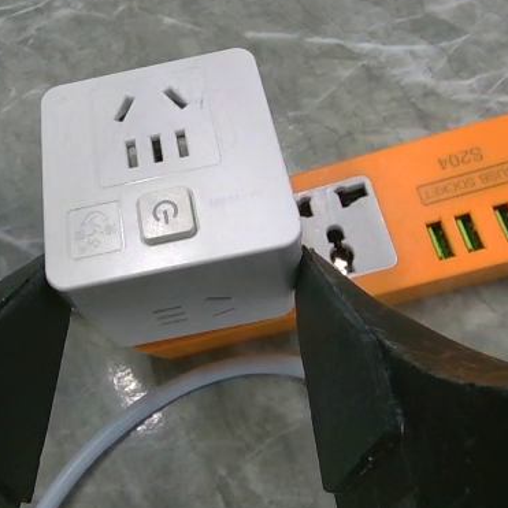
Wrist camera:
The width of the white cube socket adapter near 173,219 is 58 mm.
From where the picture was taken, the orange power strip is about 176 mm away.
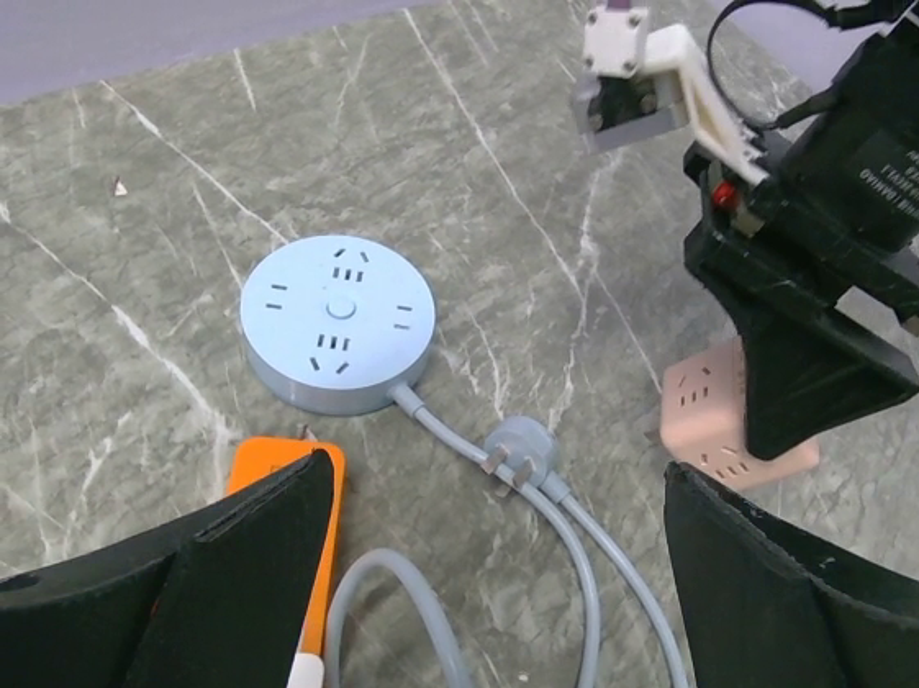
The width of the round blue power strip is 97 mm.
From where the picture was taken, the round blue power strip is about 337 mm away.
